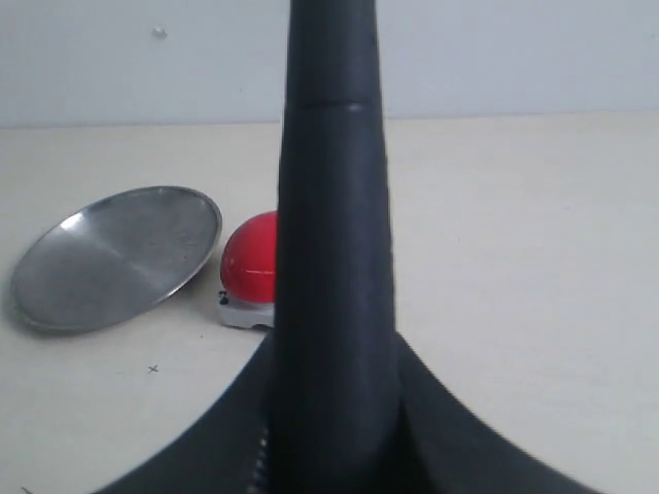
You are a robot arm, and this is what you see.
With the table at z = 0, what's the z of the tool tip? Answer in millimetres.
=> I'd estimate 202 millimeters.
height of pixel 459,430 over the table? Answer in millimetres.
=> Its height is 233 millimeters.
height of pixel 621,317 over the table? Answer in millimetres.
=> Its height is 0 millimeters.
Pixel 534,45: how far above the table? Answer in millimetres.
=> Its height is 78 millimeters.
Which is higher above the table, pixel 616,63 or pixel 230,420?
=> It's pixel 230,420.
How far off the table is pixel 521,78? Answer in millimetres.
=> Its height is 41 millimeters.
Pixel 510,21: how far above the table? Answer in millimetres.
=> It's 105 millimeters up.
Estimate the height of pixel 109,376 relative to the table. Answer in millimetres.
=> Its height is 0 millimeters.
